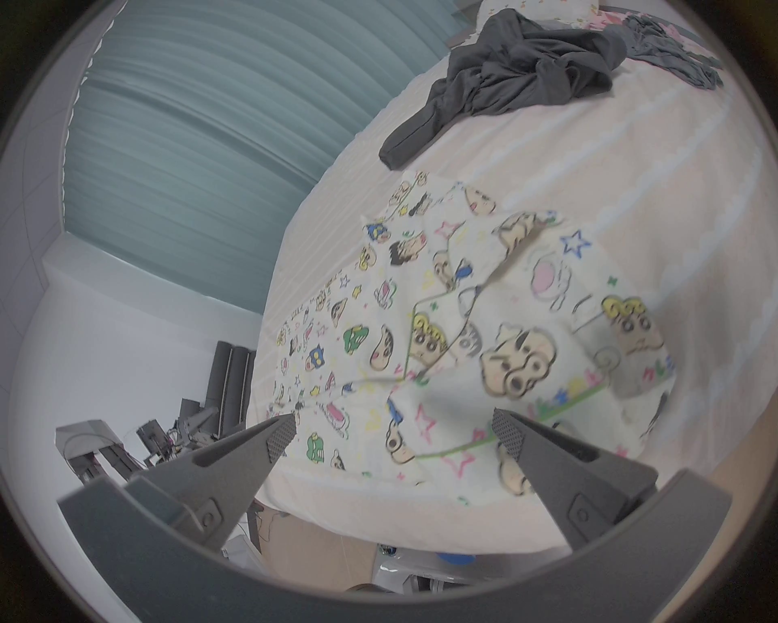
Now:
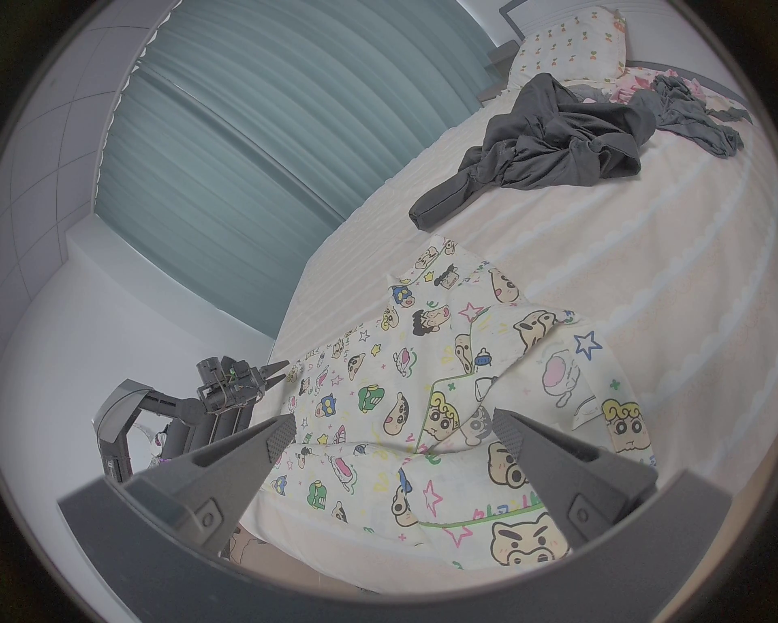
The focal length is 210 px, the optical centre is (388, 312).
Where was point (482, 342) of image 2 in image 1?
[461, 254]
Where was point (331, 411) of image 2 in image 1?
[320, 362]
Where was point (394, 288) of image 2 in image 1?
[368, 227]
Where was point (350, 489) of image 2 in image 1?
[344, 434]
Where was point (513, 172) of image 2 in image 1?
[481, 99]
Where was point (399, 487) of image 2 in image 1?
[391, 421]
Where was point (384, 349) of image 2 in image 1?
[365, 289]
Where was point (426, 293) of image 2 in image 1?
[402, 225]
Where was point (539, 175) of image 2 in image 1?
[509, 98]
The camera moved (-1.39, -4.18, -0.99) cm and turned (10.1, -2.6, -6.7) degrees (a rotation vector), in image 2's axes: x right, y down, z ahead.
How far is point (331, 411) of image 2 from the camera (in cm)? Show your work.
In image 1: (320, 362)
Lens distortion: too large to triangulate
Depth by eye ≈ 33.6 cm
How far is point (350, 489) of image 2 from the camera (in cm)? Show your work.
In image 1: (344, 434)
Lens distortion: too large to triangulate
Depth by eye ≈ 21.0 cm
